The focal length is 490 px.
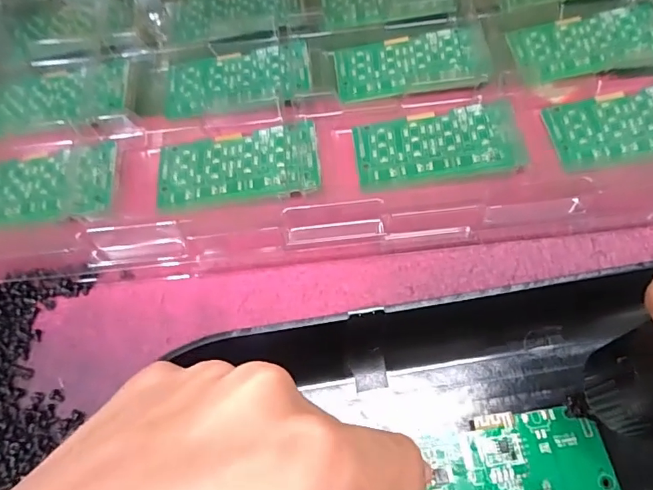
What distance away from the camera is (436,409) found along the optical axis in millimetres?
220

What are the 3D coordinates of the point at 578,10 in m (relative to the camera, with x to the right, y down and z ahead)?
(0.168, -0.157, 0.329)

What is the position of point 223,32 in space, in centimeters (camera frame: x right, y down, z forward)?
(-7.1, -14.7, 34.0)

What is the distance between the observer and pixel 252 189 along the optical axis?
27.6 cm

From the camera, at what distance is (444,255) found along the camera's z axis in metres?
0.259

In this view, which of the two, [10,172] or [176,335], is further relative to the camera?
[10,172]

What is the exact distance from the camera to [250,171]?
28.0 cm

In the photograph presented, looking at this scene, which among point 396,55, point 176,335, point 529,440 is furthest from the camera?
point 396,55

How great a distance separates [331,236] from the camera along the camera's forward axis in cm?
26.5

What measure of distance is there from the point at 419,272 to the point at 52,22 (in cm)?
31.5

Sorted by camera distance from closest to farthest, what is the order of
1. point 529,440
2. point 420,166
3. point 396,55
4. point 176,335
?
point 529,440 < point 176,335 < point 420,166 < point 396,55

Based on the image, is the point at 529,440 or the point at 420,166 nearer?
the point at 529,440

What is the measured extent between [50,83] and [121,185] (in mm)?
105

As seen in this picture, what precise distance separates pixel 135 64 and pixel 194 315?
18.1cm

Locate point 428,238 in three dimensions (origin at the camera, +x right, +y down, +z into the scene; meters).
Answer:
(0.054, -0.004, 0.263)

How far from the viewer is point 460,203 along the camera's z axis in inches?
10.51

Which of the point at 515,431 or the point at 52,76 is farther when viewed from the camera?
the point at 52,76

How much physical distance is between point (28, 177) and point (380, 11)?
251 millimetres

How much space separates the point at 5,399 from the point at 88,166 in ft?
0.425

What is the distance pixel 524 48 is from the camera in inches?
12.62

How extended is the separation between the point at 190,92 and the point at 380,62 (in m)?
0.124

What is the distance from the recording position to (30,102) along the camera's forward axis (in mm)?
318

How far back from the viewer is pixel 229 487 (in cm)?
11.4
